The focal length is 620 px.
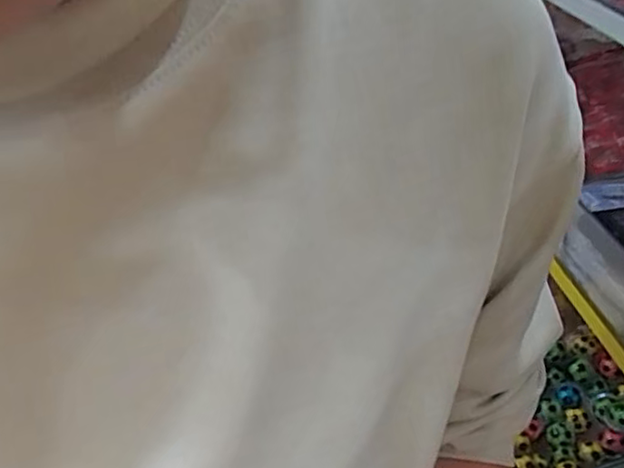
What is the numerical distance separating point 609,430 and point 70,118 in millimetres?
660

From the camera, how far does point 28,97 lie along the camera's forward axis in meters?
0.162

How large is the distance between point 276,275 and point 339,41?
0.243 ft

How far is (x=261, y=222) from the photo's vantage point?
18.1cm

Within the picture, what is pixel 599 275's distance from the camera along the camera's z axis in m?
0.487

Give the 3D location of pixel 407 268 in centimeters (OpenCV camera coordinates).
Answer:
(3.4, 1.2, 21.6)

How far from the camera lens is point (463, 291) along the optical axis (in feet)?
0.759

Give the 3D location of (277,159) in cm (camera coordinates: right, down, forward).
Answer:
(-1.0, -2.2, 18.2)

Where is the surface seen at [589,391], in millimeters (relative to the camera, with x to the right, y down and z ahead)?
(320, 181, 682)

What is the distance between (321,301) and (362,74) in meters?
0.074

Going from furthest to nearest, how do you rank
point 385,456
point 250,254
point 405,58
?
point 385,456 > point 405,58 > point 250,254

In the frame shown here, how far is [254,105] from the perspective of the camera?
0.596 ft

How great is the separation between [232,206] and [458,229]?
88mm

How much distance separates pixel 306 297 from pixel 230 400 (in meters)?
0.038

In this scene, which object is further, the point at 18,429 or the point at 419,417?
the point at 419,417

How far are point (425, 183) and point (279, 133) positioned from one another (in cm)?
5.8

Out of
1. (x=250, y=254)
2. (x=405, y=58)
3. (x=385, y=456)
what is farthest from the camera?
(x=385, y=456)

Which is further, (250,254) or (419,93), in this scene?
(419,93)

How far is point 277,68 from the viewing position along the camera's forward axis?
18.2cm

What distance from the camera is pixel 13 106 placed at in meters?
0.160

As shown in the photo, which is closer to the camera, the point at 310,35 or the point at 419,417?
the point at 310,35

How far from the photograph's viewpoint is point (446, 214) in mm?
219

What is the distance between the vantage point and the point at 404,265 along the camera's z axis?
215 mm
